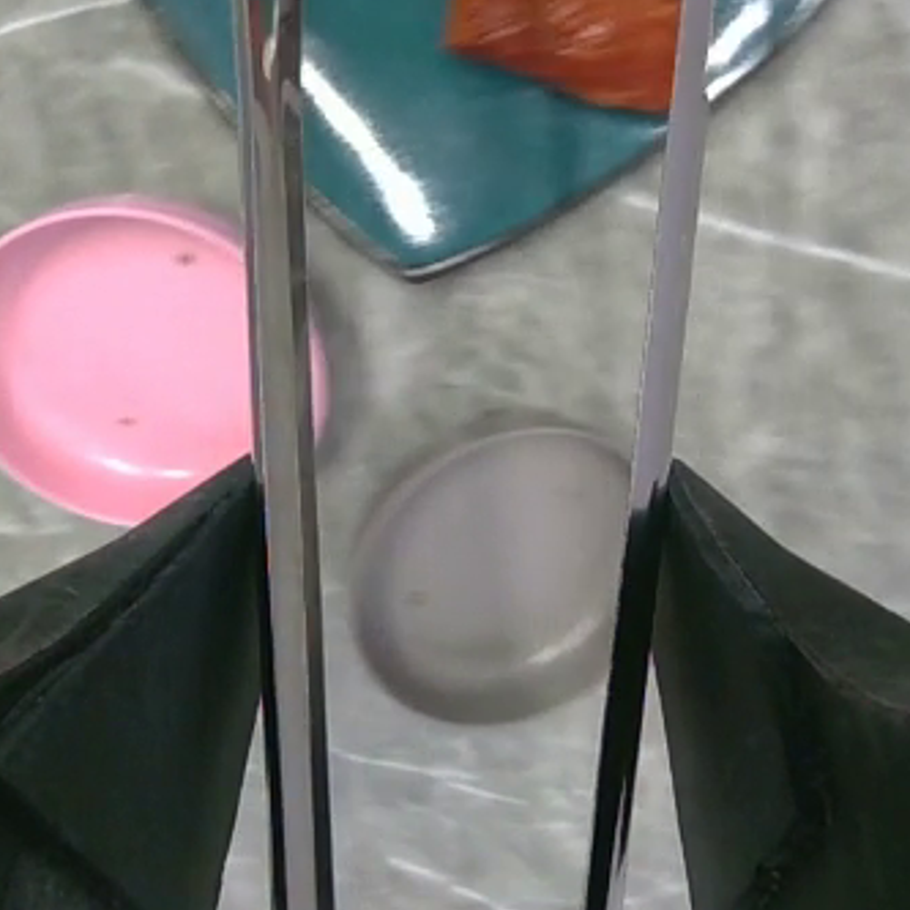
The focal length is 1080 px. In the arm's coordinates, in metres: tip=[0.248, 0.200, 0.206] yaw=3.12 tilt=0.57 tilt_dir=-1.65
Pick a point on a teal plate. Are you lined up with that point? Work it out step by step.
Teal plate: at (444, 157)
Where the gripper would land: (464, 222)
Error right in the picture ≈ -0.005 m
Error up in the picture ≈ 0.019 m
Picture right, in the arm's axes = (cos(yaw), sin(yaw)) = (cos(3.12), sin(3.12)) = (-1.000, 0.022)
Picture up, in the arm's axes = (-sin(yaw), cos(yaw)) = (-0.022, -1.000)
Move = error right * picture right + error up * picture up = -0.005 * (-1.000, 0.022) + 0.019 * (-0.022, -1.000) = (0.005, -0.019) m
New position = tip + move = (0.248, 0.200) + (0.005, -0.019) = (0.253, 0.181) m
Length of the move = sqrt(0.005^2 + (-0.019)^2) = 0.01965 m
Lined up (within 0.02 m)? 0.01965 < 0.02, so yes
